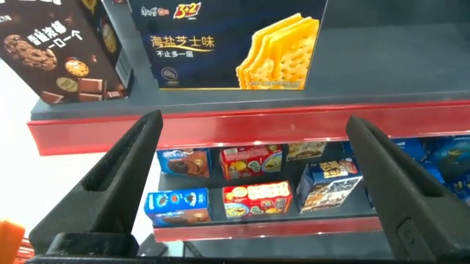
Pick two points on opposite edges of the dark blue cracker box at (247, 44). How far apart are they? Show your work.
Real span ≈ 14.8 cm
Edges: (144, 44), (315, 44)
Apparent span = 315 − 144 = 171 px
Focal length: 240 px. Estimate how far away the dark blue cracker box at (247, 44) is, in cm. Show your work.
Depth = focal length × real span ÷ apparent span = 240 × 14.8 ÷ 171 = 20.8 cm
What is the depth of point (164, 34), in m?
0.202
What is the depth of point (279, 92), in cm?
24.7
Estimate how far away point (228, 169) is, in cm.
57.9
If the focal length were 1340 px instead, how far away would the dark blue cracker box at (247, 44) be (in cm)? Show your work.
Depth = focal length × real span ÷ apparent span = 1340 × 14.8 ÷ 171 = 116.0 cm
